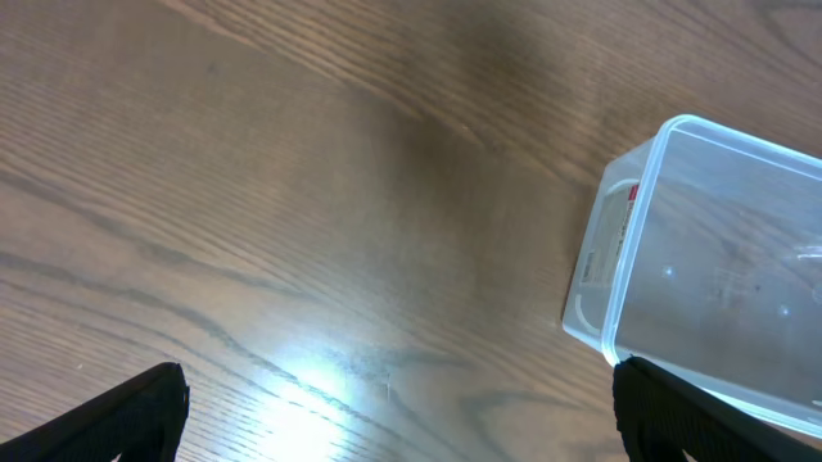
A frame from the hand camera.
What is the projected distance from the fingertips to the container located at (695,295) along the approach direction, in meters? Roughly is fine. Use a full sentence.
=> Only counting the approach direction, the container located at (695,295) is forward of the fingertip plane by 0.25 meters.
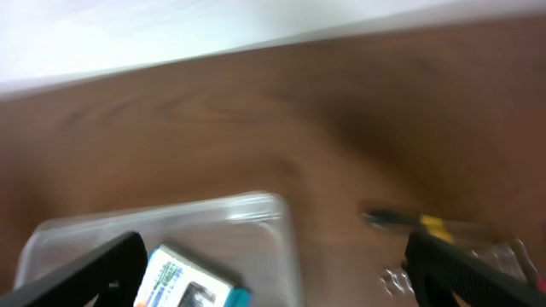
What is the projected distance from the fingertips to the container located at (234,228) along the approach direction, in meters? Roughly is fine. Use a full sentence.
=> Only counting the approach direction, the container located at (234,228) is forward of the fingertip plane by 0.24 meters.
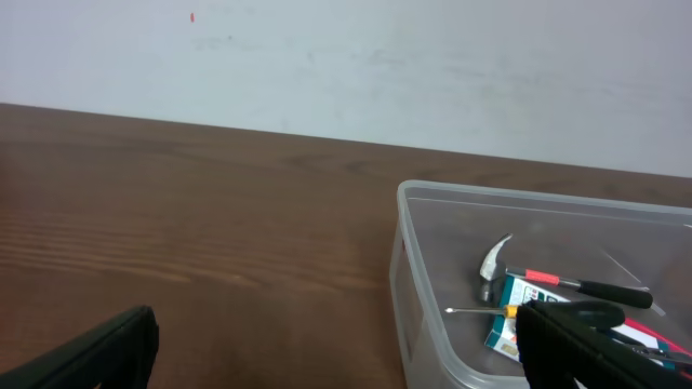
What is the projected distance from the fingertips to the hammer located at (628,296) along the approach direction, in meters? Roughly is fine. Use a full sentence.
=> Only counting the approach direction, the hammer located at (628,296) is forward of the fingertip plane by 0.19 meters.
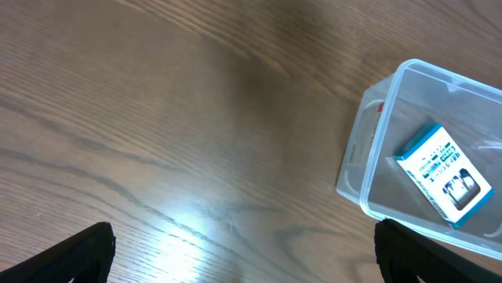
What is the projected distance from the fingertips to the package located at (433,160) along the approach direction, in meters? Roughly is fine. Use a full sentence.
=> Only counting the approach direction, the package located at (433,160) is forward of the fingertip plane by 0.23 meters.
